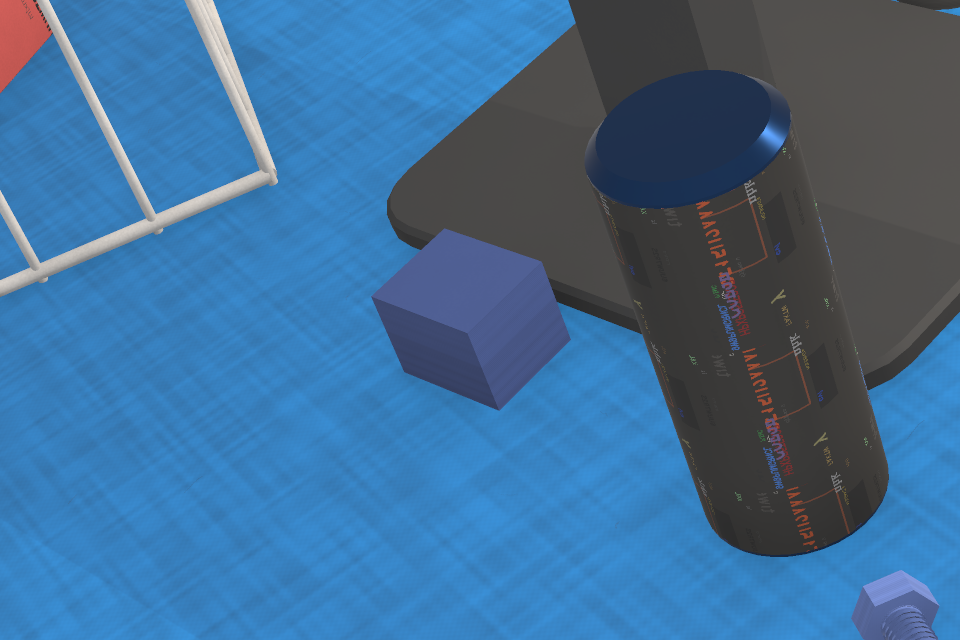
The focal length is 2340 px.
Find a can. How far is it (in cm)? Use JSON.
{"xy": [740, 309], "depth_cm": 58.6}
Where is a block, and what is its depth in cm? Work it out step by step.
Position in the image: (472, 318)
Edges: (413, 257), (532, 376)
Size in the image = sqrt((532 - 413)^2 + (376 - 257)^2) = 168 px
Actual size ≈ 5.5 cm
Distance = focal length * actual size / size in the image = 2340 * 5.5 / 168 = 76.6 cm
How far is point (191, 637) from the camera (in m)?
0.696
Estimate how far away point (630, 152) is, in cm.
58.0
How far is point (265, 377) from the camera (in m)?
0.781
